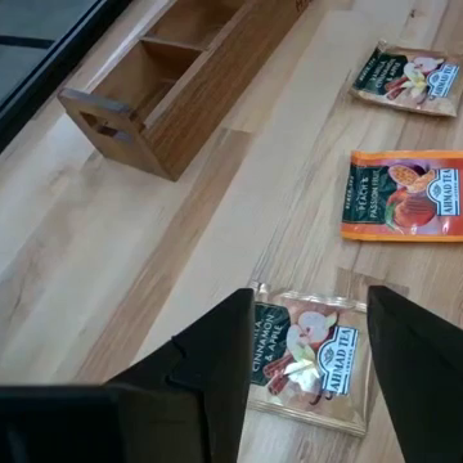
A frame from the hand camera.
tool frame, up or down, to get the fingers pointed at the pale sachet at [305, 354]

down

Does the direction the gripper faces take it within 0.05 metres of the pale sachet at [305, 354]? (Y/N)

N

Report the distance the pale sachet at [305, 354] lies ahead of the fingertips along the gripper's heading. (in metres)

0.081 metres

